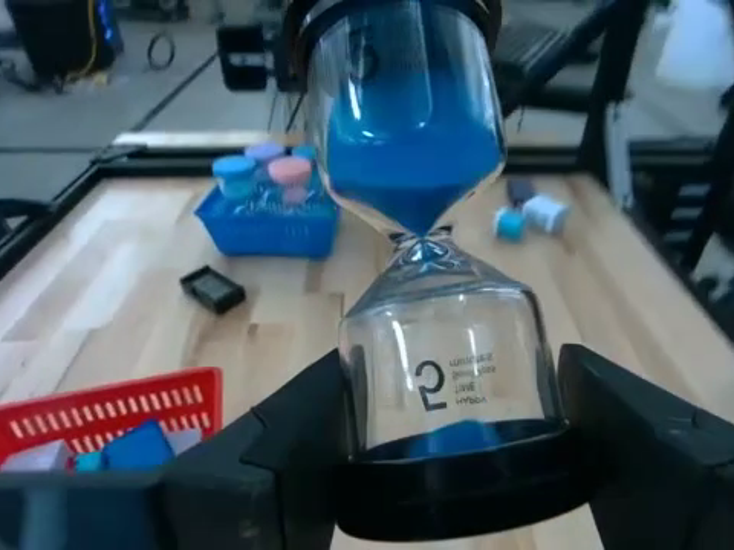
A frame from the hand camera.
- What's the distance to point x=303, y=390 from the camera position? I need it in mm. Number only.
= 82
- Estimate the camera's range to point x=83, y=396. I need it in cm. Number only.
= 34.3
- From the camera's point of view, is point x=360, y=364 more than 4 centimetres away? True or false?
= true
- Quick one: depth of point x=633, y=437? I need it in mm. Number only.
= 70
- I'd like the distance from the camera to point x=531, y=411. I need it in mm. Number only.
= 76
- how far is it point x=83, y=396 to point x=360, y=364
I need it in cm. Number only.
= 32.3
